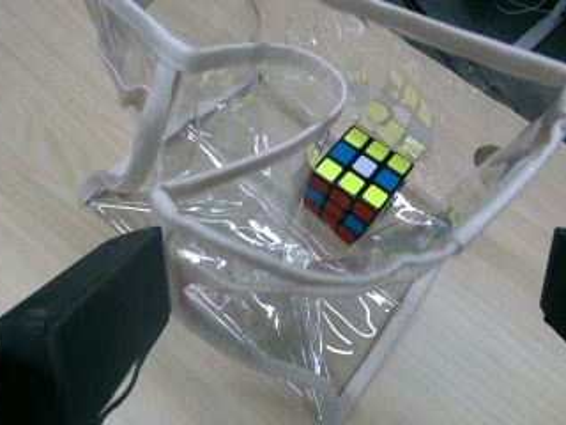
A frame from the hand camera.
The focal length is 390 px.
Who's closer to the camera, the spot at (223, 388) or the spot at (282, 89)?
The spot at (223, 388).
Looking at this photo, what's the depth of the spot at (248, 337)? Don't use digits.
Twenty-seven centimetres.
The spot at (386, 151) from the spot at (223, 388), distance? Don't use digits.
Twenty centimetres.
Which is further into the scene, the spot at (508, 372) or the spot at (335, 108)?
The spot at (335, 108).
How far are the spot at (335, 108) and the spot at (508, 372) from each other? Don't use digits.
Twenty-six centimetres.
